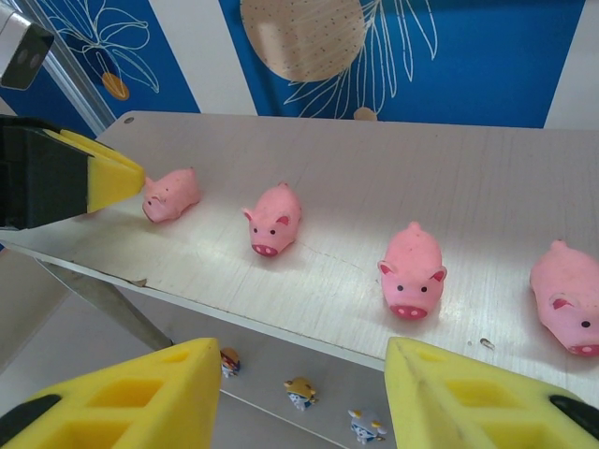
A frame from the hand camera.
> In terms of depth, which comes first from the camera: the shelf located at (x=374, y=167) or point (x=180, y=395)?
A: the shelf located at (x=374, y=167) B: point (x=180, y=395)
B
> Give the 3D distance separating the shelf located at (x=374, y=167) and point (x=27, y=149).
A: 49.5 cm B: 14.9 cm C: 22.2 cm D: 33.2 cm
C
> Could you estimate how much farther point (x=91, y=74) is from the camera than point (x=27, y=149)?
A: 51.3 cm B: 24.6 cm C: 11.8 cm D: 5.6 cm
A
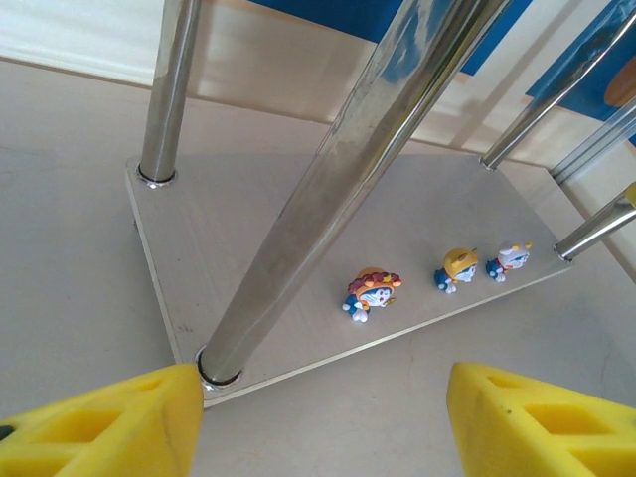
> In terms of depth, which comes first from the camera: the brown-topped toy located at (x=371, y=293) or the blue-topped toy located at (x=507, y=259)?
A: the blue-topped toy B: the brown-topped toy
B
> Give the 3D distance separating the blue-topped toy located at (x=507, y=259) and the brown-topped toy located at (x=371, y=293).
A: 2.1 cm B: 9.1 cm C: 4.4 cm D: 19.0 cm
D
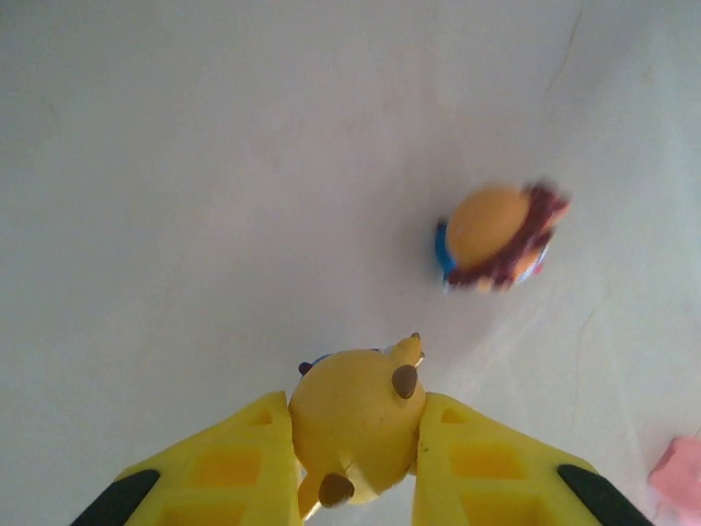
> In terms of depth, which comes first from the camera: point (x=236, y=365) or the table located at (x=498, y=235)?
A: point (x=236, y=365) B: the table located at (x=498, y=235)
B
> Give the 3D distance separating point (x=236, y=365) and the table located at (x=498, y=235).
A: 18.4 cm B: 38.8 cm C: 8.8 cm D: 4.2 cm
C
